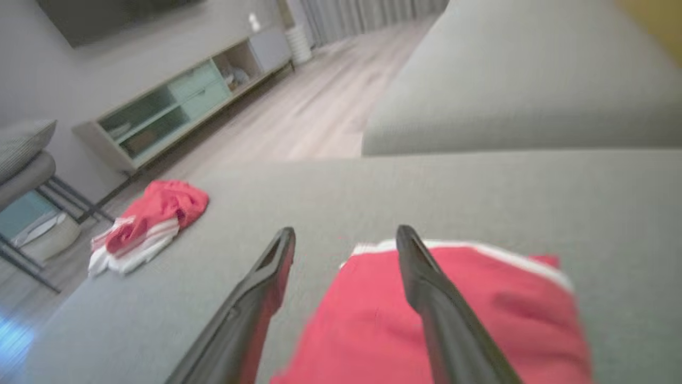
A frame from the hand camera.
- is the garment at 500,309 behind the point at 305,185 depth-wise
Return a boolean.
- false
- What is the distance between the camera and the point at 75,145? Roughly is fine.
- approx. 168cm
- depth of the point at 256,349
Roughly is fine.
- approx. 7cm
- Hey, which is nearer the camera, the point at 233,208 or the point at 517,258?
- the point at 517,258
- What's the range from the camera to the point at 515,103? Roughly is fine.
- approx. 44cm
